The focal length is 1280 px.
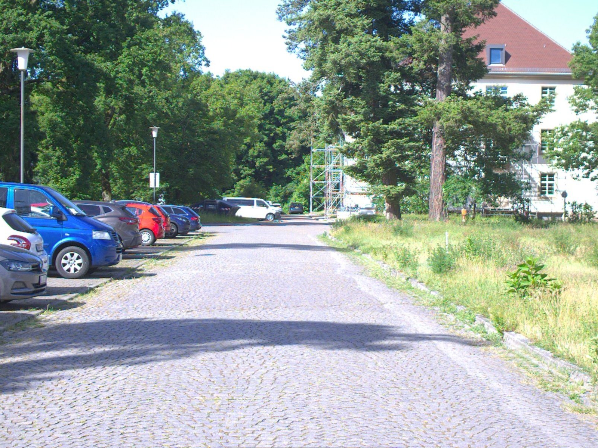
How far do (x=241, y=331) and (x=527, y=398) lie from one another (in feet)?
16.9

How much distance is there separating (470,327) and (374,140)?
2028 inches

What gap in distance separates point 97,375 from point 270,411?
2.48 m

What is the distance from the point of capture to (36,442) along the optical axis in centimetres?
810

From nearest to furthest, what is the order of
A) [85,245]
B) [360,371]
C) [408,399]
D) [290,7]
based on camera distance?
1. [408,399]
2. [360,371]
3. [85,245]
4. [290,7]

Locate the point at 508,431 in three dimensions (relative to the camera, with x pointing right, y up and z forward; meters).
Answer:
(1.42, -1.41, 8.73)

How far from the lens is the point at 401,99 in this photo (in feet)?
220

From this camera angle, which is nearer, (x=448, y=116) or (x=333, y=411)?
(x=333, y=411)

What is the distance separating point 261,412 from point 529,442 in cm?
195

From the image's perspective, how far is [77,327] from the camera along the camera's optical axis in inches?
610

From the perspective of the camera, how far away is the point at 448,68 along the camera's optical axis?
225 feet

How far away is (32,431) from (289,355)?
4.33 meters

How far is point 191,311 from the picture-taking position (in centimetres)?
1776

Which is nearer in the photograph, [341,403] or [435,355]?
[341,403]

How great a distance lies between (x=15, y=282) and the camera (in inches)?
714

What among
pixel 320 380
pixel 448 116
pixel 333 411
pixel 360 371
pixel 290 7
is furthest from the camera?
pixel 290 7

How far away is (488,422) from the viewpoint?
896 centimetres

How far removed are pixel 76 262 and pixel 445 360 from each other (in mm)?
14942

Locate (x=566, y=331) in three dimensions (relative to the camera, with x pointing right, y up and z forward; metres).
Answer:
(2.83, -1.13, 13.58)

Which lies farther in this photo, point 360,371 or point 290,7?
point 290,7

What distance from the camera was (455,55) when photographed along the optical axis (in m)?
67.0

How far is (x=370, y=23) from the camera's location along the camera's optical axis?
66.8 metres

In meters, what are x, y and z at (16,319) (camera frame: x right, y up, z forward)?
(-3.73, -1.25, 16.92)
